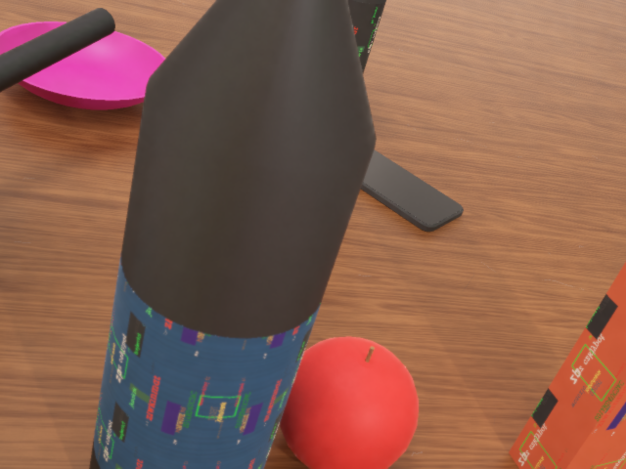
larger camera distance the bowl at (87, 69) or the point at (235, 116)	bowl at (87, 69)
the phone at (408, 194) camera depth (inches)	28.8
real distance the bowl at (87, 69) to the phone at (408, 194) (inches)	13.8
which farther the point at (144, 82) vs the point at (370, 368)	point at (144, 82)
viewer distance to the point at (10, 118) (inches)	26.5
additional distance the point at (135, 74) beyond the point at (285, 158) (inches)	21.0
